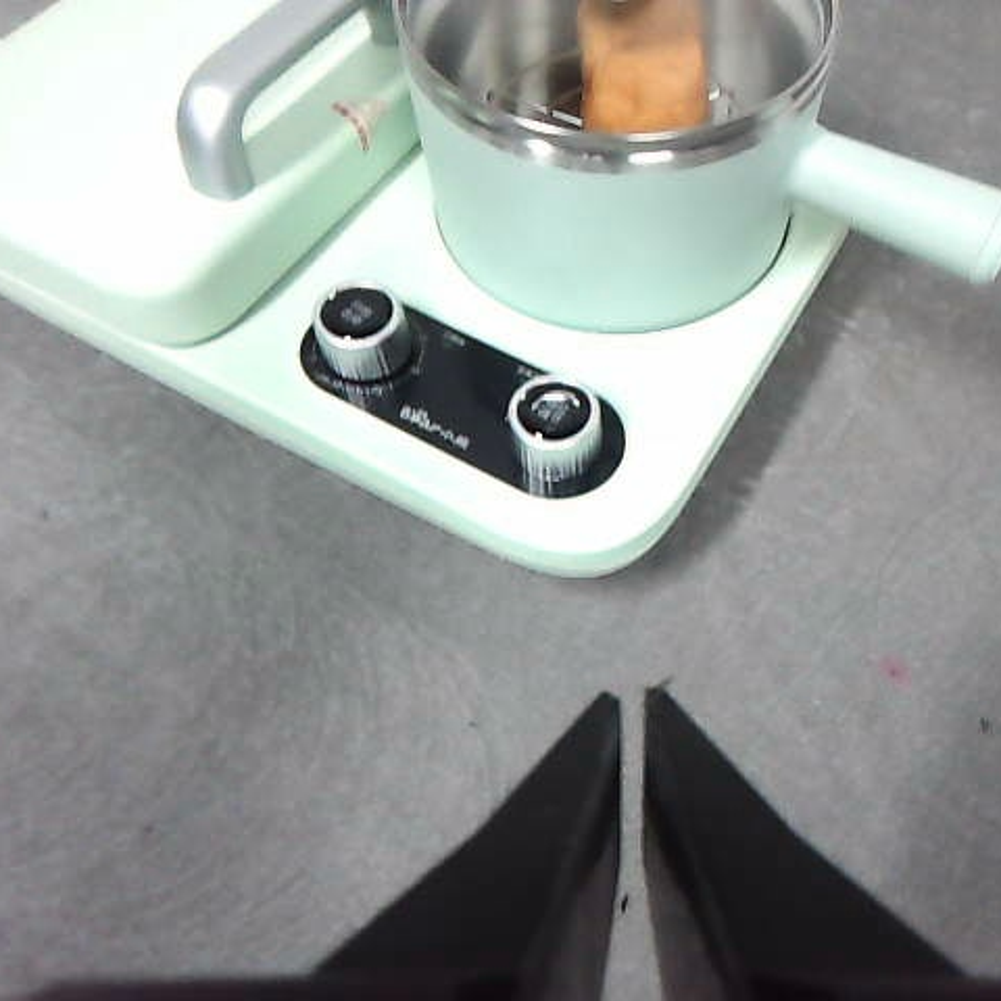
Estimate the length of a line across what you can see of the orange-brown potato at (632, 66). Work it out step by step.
Physical size ~ 4.7 cm
Endpoints: (582, 69), (705, 62)
Apparent size = sqrt((705 - 582)**2 + (69 - 62)**2) = 123 px
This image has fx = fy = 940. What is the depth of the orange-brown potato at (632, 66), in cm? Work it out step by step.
Depth = focal length * physical size / apparent size = 940 * 4.7 / 123 = 35.9 cm
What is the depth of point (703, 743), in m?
0.106
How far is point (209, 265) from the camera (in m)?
0.349
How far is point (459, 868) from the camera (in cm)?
8.0
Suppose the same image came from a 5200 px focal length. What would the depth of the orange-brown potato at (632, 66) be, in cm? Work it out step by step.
Depth = focal length * physical size / apparent size = 5200 * 4.7 / 123 = 198.7 cm
